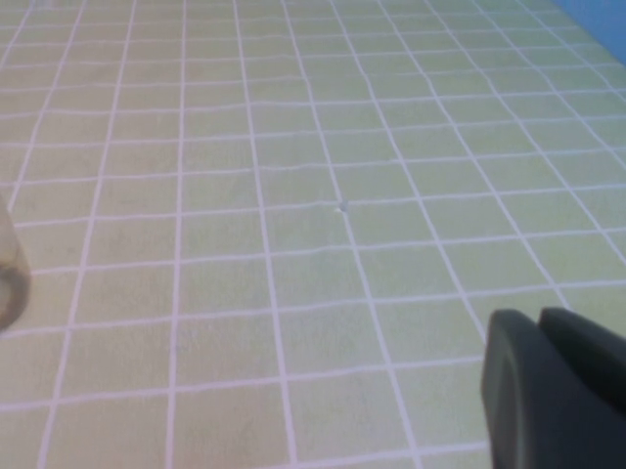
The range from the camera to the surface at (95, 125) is 42.4 cm.
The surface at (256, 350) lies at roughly 28.3 cm from the camera.
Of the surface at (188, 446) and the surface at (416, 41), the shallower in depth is the surface at (188, 446).
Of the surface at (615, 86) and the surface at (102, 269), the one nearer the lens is the surface at (102, 269).
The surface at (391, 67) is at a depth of 51.3 cm.
